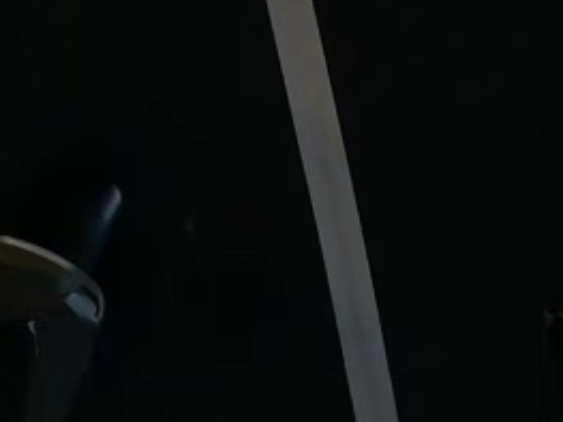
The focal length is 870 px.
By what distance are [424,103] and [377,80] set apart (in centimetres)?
3.8

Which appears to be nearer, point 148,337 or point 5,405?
point 5,405

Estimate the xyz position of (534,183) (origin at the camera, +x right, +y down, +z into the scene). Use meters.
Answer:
(0.180, -0.020, 0.635)

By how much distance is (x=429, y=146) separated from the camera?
0.62m

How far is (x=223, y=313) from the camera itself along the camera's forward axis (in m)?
0.62

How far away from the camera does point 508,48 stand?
623 millimetres

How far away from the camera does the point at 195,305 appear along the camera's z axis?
2.024 ft

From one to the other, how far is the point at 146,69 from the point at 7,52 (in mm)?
100

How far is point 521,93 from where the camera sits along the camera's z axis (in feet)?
2.06

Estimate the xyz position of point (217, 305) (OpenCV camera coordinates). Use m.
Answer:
(-0.046, 0.067, 0.619)

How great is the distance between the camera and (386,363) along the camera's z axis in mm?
634

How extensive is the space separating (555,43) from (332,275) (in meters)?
0.23

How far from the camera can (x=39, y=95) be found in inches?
23.72

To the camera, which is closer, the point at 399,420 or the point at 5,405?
the point at 5,405

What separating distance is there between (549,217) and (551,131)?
0.201 ft

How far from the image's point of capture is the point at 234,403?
627 millimetres

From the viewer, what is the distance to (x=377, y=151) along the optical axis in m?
0.62

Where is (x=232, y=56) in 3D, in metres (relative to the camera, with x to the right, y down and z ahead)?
(-0.035, -0.108, 0.608)

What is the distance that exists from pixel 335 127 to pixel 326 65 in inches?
1.72

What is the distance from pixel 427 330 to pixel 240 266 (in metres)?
0.14
